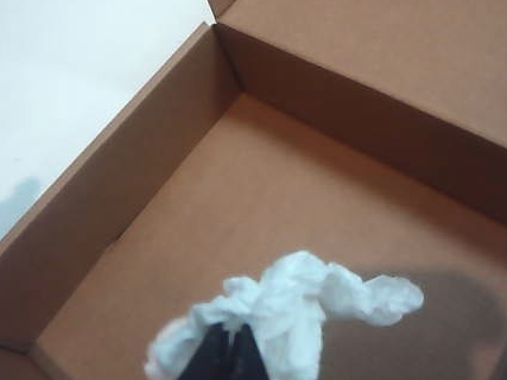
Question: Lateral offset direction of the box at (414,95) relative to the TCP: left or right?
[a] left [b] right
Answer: [b] right

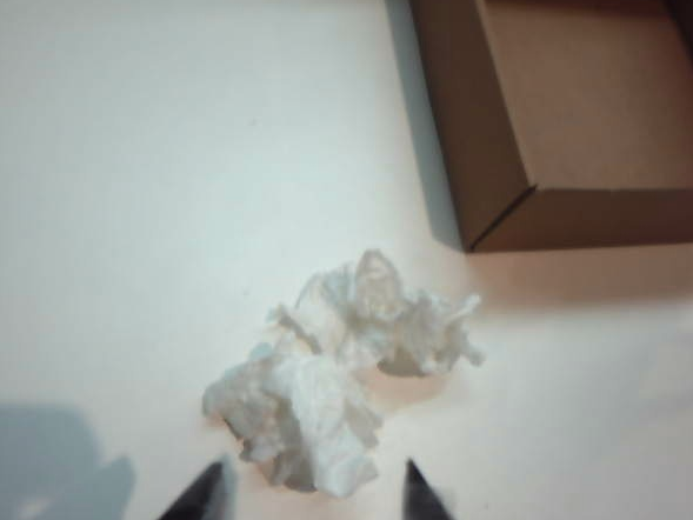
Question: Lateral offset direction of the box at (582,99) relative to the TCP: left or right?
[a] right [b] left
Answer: [a] right

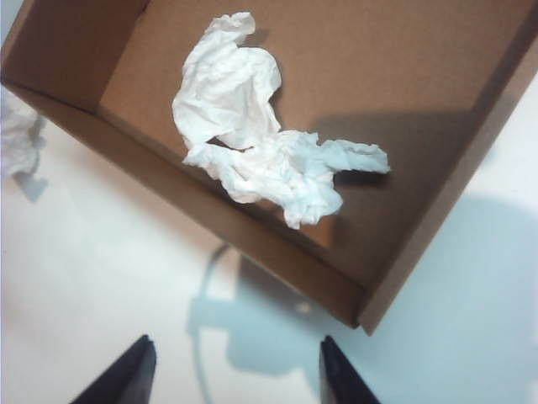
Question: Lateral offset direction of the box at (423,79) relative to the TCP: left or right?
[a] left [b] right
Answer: [b] right

